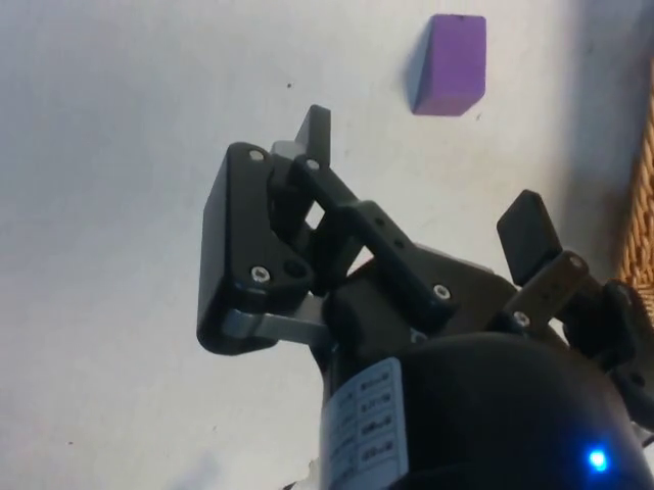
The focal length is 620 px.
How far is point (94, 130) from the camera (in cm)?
36.3
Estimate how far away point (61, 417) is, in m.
0.545
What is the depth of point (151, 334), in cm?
48.3
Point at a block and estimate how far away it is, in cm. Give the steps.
Pixel: (450, 63)
Edge pixels: (424, 63), (486, 68)
Apparent size = sqrt((486 - 424)^2 + (68 - 63)^2) = 62 px
True size ≈ 3.3 cm
Depth = focal length * true size / apparent size = 620 * 3.3 / 62 = 33.0 cm
